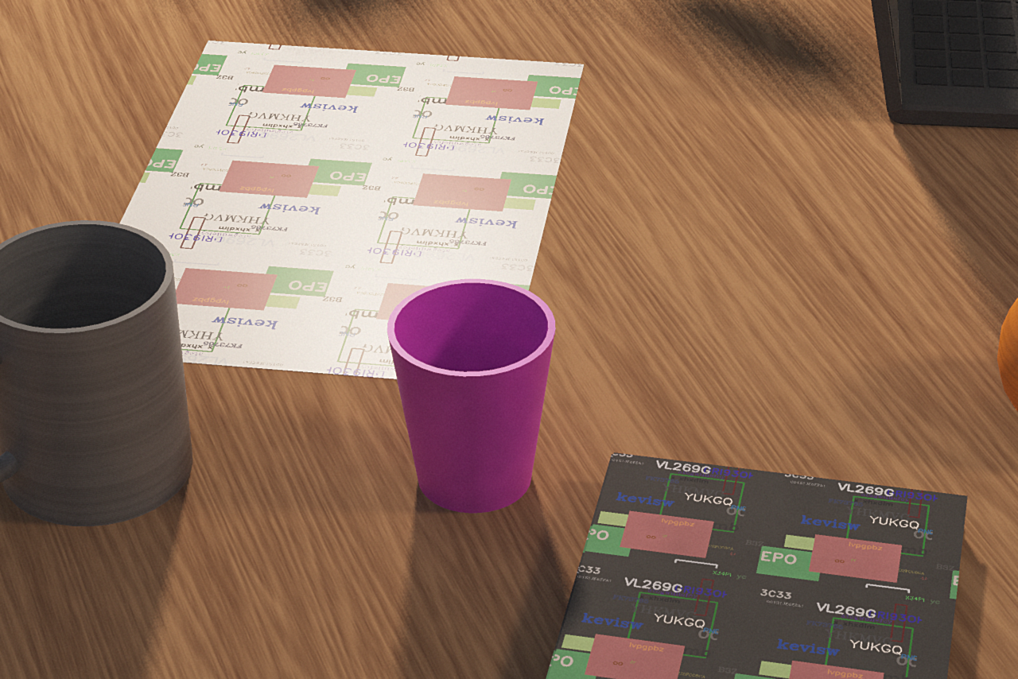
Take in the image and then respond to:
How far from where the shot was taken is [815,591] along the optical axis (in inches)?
41.39

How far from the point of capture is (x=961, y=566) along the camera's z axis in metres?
1.090

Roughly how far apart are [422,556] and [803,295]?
0.849 feet

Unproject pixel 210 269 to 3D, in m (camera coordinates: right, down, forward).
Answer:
(-0.145, -0.034, 1.273)

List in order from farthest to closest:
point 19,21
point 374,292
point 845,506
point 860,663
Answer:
point 19,21 > point 374,292 > point 845,506 > point 860,663

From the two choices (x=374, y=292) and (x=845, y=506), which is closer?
(x=845, y=506)

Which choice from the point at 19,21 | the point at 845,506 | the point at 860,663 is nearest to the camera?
the point at 860,663

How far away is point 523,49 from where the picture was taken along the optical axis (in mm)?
1446

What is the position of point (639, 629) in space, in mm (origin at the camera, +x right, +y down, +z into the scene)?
(52, 114, 1034)

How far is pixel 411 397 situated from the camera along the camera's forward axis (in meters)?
1.090

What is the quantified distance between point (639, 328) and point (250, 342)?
0.181 meters

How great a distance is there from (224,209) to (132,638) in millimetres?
318

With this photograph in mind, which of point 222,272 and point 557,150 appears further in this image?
point 557,150

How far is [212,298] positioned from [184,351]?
0.145 feet

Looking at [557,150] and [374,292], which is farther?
[557,150]

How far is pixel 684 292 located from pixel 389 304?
141 mm

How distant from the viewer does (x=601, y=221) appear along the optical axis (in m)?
1.305

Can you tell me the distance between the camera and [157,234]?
1299 mm

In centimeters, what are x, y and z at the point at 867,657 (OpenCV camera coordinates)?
(13.9, 12.3, 102.0)

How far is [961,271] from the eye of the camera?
1.266m

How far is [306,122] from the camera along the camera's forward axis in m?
1.385

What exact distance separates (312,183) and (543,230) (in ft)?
0.412

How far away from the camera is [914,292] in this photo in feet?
4.108
